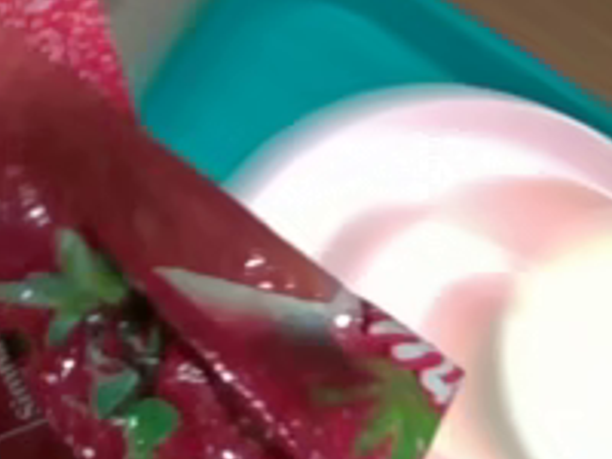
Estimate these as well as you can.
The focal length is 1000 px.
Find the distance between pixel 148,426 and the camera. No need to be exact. It's about 7 centimeters away.
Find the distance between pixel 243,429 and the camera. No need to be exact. It's about 7 centimeters away.
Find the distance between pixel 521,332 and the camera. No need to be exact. It's about 24 centimeters away.
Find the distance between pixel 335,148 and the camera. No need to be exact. It's about 33 centimeters away.
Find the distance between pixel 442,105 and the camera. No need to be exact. It's about 34 centimeters away.
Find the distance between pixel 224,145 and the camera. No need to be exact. It's about 33 centimeters away.
